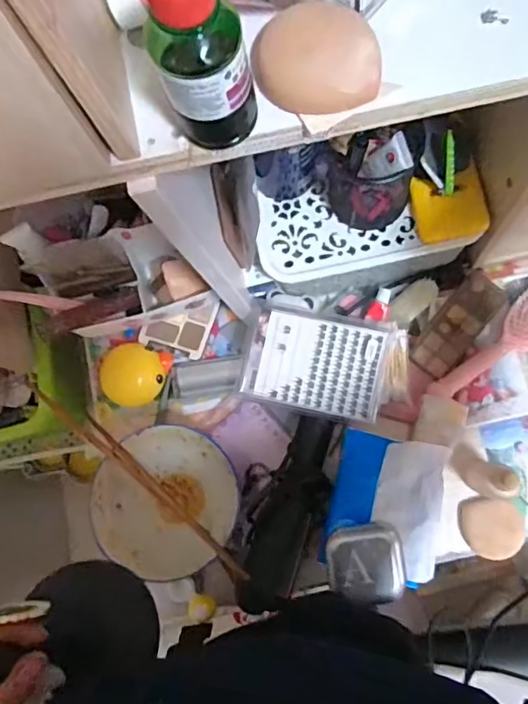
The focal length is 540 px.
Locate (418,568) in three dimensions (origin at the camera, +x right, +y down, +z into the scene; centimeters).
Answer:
(14.7, 20.2, 48.9)

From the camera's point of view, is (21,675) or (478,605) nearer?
(21,675)

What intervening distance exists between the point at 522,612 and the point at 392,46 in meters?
1.110

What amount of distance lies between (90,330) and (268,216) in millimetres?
232

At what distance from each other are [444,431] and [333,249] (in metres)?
0.221

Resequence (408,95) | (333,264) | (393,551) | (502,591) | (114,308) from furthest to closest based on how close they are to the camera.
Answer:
1. (502,591)
2. (114,308)
3. (333,264)
4. (393,551)
5. (408,95)

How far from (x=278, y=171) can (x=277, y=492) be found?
1.073 ft

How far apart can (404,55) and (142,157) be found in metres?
0.164

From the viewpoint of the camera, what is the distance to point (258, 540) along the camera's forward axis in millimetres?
553

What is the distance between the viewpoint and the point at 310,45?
0.301 metres

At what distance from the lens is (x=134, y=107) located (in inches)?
12.83

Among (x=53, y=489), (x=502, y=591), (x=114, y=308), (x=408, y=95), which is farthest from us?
(x=502, y=591)

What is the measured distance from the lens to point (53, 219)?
0.607 meters

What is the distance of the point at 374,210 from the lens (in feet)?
1.761

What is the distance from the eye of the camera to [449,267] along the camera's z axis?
1.975 ft

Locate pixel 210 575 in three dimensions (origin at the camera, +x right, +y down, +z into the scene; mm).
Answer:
(-54, 245, 594)

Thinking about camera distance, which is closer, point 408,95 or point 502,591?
point 408,95

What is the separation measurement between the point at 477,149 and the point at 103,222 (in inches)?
15.26

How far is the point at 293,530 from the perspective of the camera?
1.834ft

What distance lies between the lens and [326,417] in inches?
22.23

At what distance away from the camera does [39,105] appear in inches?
10.34

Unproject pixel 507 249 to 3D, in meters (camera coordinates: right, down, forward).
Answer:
(0.286, -0.118, 0.603)

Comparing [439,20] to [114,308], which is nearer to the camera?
[439,20]
